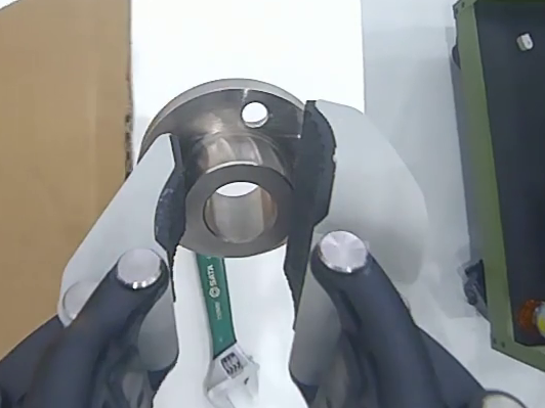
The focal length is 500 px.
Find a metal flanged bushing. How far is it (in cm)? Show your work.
Pixel: (235, 133)
Opposite edges: (207, 254), (228, 80)
Apparent size = √((228 - 207)² + (254 - 80)²) = 175 px
Actual size ≈ 4.8 cm
Depth = focal length · actual size / apparent size = 500 · 4.8 / 175 = 13.7 cm
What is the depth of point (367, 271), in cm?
8.5
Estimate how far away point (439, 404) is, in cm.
6.8
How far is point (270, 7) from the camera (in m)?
0.411
